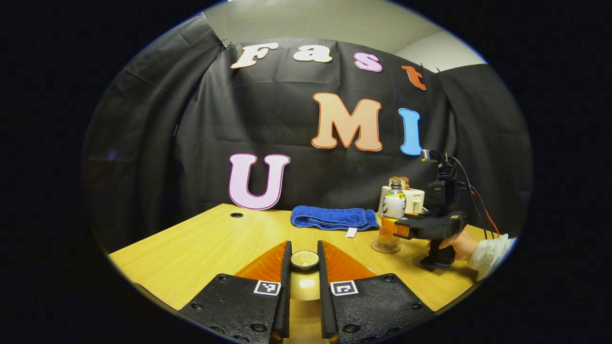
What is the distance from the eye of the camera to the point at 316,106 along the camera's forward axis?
658 mm

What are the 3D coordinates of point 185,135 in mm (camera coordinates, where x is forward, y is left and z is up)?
(558, 588, 226)

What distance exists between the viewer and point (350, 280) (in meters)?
0.075

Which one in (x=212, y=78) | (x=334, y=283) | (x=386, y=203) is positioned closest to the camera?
(x=334, y=283)

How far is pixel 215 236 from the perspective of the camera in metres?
0.346

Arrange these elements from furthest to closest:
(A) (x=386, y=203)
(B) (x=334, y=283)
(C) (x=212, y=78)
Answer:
1. (C) (x=212, y=78)
2. (A) (x=386, y=203)
3. (B) (x=334, y=283)

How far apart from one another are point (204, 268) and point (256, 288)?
0.253 meters

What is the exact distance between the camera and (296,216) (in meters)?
0.532

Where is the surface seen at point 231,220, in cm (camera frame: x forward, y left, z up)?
(49.5, 27.3, -18.7)

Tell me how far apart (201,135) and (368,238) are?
88.3 centimetres

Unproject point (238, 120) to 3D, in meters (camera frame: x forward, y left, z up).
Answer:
(0.686, 0.344, 0.322)

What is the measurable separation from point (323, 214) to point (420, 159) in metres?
0.604

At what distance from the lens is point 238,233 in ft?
1.306

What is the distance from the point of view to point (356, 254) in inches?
12.64

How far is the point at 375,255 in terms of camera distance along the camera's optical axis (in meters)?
0.306

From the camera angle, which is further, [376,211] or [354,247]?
[376,211]

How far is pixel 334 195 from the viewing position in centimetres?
70.8

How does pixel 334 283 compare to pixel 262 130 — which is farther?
pixel 262 130

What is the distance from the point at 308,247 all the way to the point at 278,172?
0.431 metres

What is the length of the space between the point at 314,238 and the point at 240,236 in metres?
0.219

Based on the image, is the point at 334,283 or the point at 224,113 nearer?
the point at 334,283

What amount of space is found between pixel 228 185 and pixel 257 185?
157 millimetres

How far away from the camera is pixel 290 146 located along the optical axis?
69.4cm
